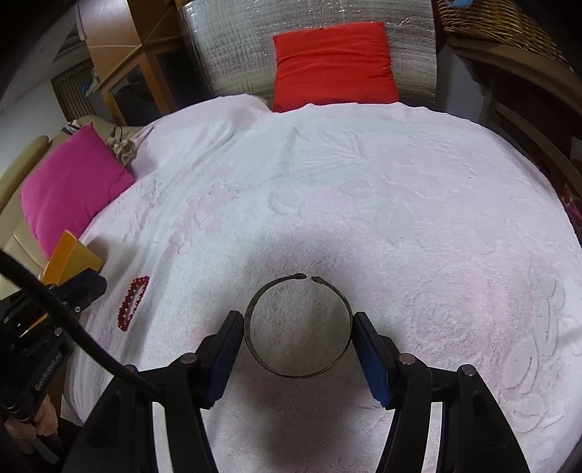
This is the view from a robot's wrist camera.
**What's the 3D distance the point at x=339, y=152 to the point at x=334, y=177?
1) 25 inches 2) 12 inches 3) 3 inches 4) 6 inches**
3

**So how far away from us is the point at x=257, y=407 in this picture?
1) 5 inches 2) 3 inches**
1

**Estimate, in the real 3D scene, the distance from the point at x=257, y=407 to the point at x=432, y=305.
1) 3 inches 2) 6 inches 3) 1 inch**
2

**Please compute the straight-line distance between the point at x=142, y=112 and the point at x=211, y=208.
1) 133 inches 2) 38 inches 3) 20 inches 4) 71 inches**
2

